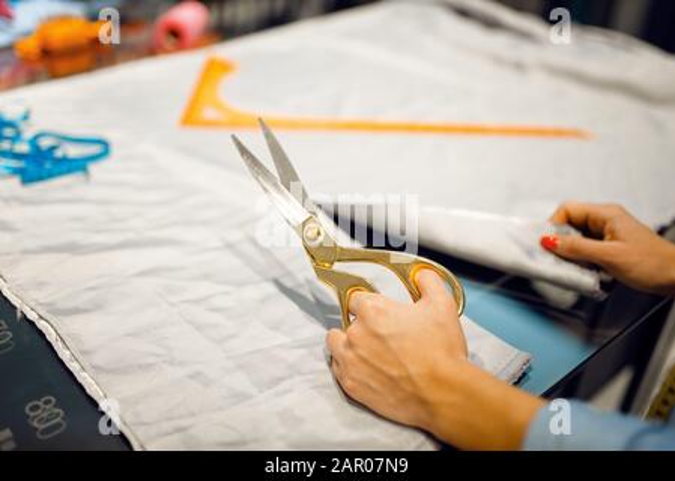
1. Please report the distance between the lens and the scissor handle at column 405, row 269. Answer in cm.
Seen from the camera, the scissor handle at column 405, row 269 lies at a depth of 74.9cm.
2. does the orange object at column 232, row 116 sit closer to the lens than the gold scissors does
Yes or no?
No
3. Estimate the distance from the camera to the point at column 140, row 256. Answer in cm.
The point at column 140, row 256 lies at roughly 83.4cm from the camera.
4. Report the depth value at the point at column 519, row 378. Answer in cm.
From where the picture was taken, the point at column 519, row 378 is about 75.4cm away.
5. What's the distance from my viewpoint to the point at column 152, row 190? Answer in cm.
Seen from the camera, the point at column 152, row 190 lies at a depth of 93.4cm.
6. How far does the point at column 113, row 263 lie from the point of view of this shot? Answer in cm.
The distance from the camera to the point at column 113, row 263 is 82.1cm.
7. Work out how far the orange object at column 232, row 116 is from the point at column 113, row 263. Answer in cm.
The Euclidean distance from the orange object at column 232, row 116 to the point at column 113, row 263 measures 33.3cm.
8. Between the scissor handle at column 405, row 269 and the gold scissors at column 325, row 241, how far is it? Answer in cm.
distance from the gold scissors at column 325, row 241 to the scissor handle at column 405, row 269 is roughly 7.1cm
